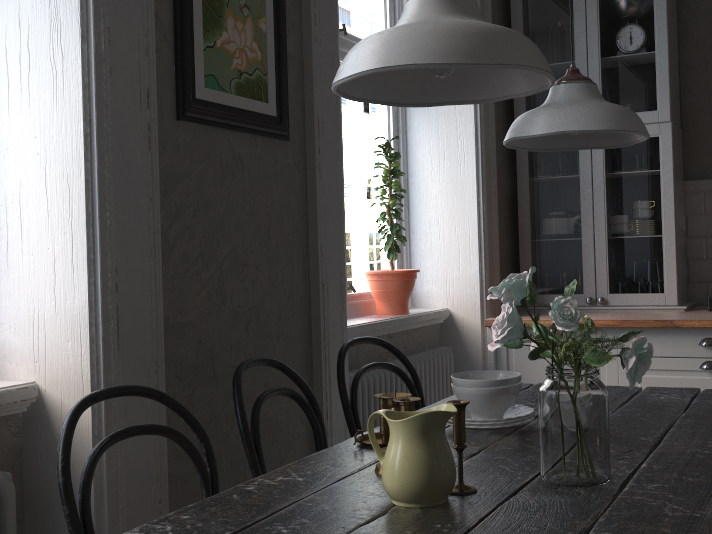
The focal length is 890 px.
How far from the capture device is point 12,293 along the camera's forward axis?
7.08 ft

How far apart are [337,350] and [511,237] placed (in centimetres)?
199

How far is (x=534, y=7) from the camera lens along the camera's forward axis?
4544 mm

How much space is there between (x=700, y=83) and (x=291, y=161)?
273 centimetres

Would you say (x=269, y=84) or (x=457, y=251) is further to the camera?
(x=457, y=251)

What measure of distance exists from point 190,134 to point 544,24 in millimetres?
2730

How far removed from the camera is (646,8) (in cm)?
427

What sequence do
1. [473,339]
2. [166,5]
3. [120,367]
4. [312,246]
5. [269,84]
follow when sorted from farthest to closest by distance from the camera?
[473,339], [312,246], [269,84], [166,5], [120,367]

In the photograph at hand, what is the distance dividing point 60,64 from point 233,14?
2.05ft

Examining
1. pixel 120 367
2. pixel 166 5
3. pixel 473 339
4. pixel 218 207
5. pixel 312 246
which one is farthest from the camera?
pixel 473 339

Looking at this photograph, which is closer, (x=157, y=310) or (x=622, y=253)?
(x=157, y=310)

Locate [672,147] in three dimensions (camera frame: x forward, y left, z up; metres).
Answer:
(4.22, -1.55, 0.58)

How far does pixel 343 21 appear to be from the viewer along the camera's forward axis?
1132cm

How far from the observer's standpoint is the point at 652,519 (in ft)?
4.68

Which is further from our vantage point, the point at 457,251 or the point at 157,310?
the point at 457,251

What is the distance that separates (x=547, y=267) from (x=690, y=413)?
2285mm

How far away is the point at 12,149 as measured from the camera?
7.05 feet

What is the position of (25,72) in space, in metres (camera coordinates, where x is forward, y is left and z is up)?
(2.12, 0.77, 0.46)

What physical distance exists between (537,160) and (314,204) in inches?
80.1

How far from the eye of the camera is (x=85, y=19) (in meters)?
2.05

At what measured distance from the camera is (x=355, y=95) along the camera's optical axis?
1598 millimetres

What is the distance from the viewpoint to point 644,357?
159 cm

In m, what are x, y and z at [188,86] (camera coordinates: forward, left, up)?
(2.34, 0.44, 0.47)
